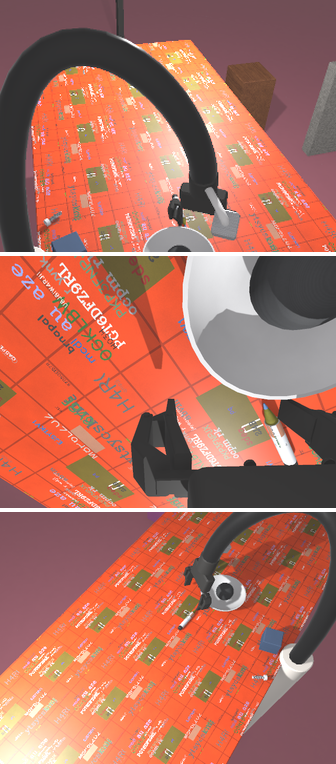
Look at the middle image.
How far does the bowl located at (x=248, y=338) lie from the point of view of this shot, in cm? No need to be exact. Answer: 14 cm
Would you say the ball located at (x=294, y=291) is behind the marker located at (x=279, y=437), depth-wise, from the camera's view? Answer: No
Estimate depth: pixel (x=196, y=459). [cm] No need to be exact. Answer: 21 cm
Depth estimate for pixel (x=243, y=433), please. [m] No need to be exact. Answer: 0.19 m
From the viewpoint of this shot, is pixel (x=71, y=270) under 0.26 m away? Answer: Yes
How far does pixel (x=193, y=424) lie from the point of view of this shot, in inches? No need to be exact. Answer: 7 in
